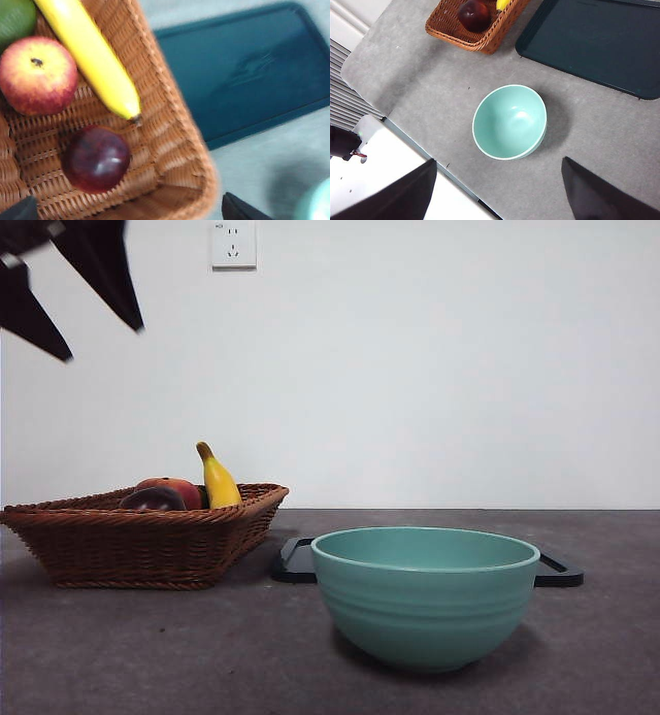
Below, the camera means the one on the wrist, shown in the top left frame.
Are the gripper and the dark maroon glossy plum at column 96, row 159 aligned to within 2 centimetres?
No

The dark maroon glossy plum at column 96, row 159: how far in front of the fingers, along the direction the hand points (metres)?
Around 0.12 metres

